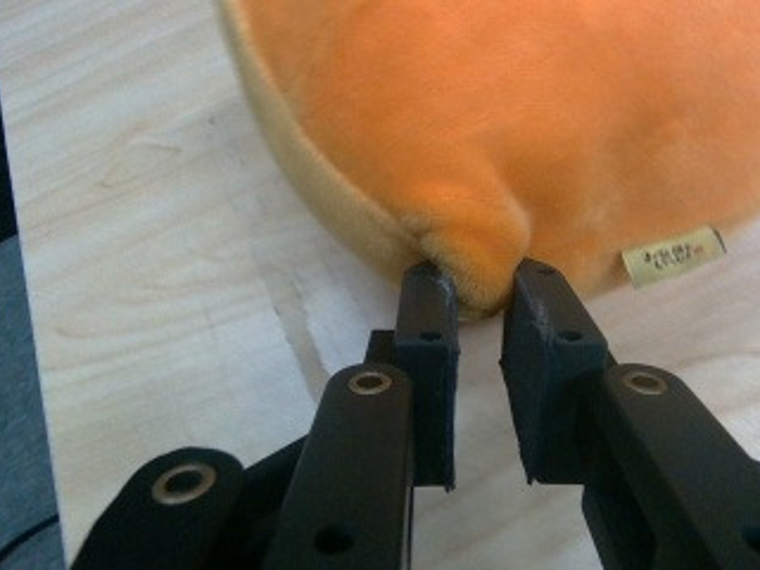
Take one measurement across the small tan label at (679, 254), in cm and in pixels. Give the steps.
Actual span ≈ 2.9 cm
Endpoints: (627, 270), (723, 242)
Span in pixels = √((723 − 627)² + (270 − 242)²) = 100 px
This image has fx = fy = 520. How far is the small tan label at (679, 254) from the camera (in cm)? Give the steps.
Distance = focal length × actual span ÷ span in pixels = 520 × 2.9 ÷ 100 = 15.1 cm
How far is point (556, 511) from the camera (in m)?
0.128
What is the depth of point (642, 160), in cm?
13.7
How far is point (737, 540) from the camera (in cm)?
4.7
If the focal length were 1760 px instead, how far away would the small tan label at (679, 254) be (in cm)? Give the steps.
Distance = focal length × actual span ÷ span in pixels = 1760 × 2.9 ÷ 100 = 51.0 cm
